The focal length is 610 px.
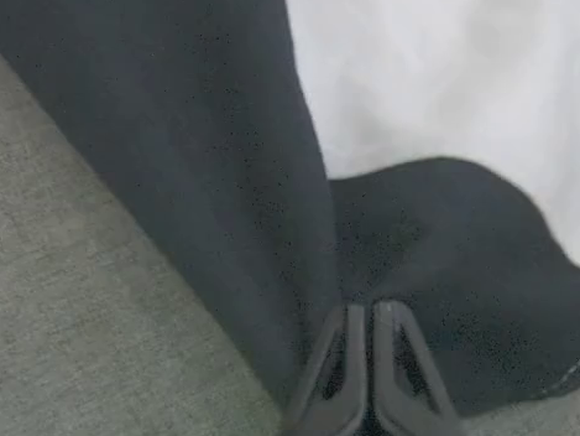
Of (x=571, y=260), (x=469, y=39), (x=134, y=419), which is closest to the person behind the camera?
(x=134, y=419)

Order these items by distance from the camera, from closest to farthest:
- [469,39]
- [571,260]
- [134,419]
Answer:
[134,419]
[571,260]
[469,39]

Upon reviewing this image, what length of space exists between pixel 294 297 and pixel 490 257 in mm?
53

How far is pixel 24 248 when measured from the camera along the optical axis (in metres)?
0.151

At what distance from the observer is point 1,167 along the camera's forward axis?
0.518 ft

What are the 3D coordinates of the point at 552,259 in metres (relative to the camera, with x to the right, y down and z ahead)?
(0.071, 0.011, 0.160)

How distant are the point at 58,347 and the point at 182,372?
2.9 centimetres

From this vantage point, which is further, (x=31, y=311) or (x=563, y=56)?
(x=563, y=56)

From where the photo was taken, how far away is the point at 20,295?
0.147 metres

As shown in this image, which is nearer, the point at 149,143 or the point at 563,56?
the point at 149,143

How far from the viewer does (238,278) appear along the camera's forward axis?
14.3 cm

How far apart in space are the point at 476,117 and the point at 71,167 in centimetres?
10.8

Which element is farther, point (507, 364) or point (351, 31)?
point (351, 31)

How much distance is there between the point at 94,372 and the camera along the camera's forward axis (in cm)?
14.3

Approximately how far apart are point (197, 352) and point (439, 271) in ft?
0.204

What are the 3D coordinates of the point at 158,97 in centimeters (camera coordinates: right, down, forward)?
(-3.2, -3.0, 15.9)

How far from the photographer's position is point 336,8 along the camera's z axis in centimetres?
18.3

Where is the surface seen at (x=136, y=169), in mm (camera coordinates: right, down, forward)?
(-37, -12, 155)

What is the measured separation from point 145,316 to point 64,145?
0.160ft

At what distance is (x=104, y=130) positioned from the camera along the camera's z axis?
158mm

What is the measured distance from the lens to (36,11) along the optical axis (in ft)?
0.543

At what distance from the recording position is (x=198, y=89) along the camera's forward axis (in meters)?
0.160

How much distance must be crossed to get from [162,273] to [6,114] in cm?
5.7
